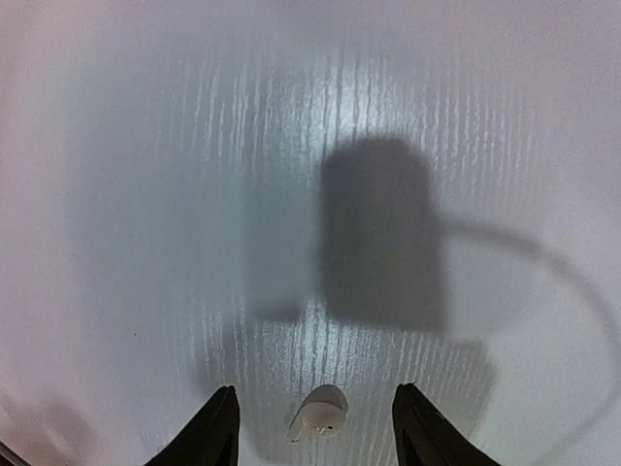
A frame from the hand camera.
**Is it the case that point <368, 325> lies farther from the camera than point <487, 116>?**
Yes.

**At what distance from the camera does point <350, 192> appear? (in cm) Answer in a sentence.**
The camera is 11.0 cm from point <350, 192>.

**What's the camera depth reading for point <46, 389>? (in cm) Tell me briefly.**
Roughly 16.4 cm.

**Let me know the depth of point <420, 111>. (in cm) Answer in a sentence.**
Point <420, 111> sits about 10.1 cm away.

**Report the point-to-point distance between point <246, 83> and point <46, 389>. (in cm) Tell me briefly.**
Approximately 24.1 cm.

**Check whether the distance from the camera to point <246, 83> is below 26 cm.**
Yes.

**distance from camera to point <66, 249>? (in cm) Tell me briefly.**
About 13.3 cm from the camera.

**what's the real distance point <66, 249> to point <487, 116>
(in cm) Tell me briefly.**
Roughly 19.1 cm.

